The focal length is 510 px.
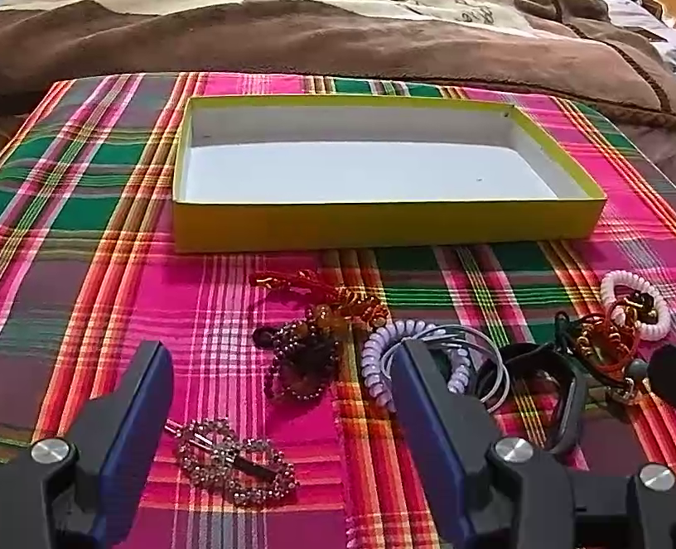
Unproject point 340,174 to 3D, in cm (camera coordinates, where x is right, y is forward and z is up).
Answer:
(0.2, 35.3, 7.0)

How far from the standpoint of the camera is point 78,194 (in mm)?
305

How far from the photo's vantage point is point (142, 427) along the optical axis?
92 millimetres

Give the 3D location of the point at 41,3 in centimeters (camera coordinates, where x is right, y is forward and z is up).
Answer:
(-55.3, 73.7, 50.1)

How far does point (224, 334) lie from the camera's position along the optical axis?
0.776ft

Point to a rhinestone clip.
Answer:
(239, 455)

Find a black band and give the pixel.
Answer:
(549, 398)

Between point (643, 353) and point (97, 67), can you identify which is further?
point (97, 67)

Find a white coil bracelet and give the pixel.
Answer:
(635, 303)

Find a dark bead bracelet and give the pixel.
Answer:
(306, 360)

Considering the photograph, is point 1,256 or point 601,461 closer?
point 601,461

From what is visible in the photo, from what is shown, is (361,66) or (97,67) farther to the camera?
(361,66)

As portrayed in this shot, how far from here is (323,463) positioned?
192 millimetres

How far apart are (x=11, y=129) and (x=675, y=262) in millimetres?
928

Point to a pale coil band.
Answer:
(380,365)

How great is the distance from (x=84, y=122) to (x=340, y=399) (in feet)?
1.039

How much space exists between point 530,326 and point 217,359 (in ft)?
0.535

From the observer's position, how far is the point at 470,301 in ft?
0.890

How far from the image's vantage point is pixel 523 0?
4.085ft

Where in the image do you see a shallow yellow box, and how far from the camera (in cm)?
[375,214], 27.7 cm

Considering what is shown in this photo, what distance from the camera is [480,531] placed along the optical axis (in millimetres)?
71

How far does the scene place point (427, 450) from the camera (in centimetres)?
9.4

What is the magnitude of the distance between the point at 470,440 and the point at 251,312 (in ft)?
0.573
